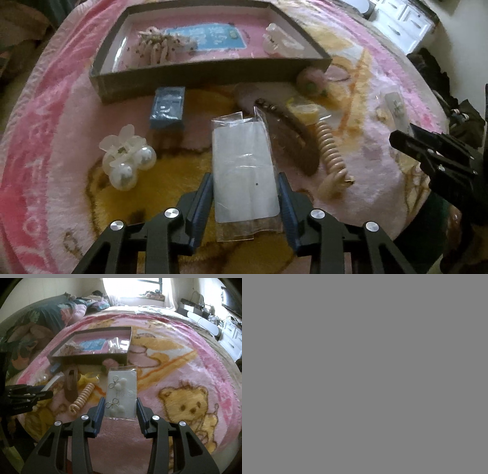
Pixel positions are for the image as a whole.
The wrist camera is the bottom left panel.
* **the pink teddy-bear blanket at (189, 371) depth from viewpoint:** 8.5 in.
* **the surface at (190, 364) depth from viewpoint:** 9.3 in.
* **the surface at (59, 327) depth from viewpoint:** 18.3 in.
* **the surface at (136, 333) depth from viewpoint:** 15.6 in.
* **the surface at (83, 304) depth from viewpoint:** 34.1 in.
